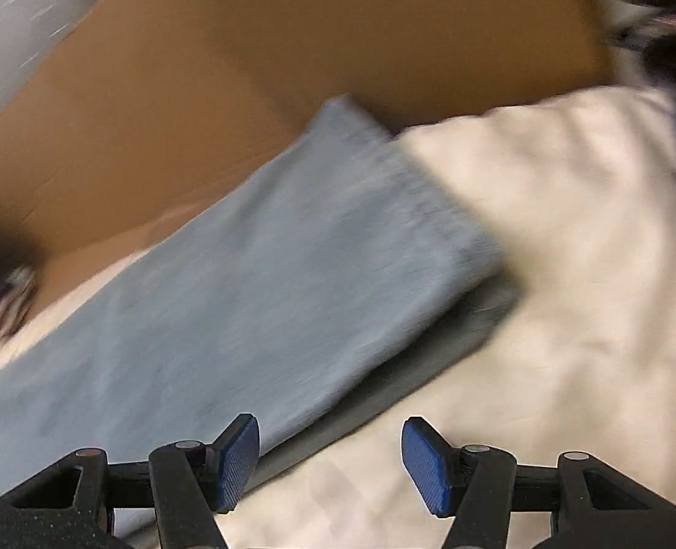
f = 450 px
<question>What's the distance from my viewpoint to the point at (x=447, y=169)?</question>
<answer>It's about 25.1cm away.</answer>
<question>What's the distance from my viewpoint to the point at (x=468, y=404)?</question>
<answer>It's about 17.2cm away.</answer>
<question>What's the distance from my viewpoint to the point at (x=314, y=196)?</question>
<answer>It's about 29.2cm away.</answer>
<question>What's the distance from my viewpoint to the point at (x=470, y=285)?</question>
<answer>It's about 18.5cm away.</answer>
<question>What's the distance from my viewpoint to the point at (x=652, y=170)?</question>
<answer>It's about 18.3cm away.</answer>
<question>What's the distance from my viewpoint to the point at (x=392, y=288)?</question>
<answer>It's about 21.8cm away.</answer>
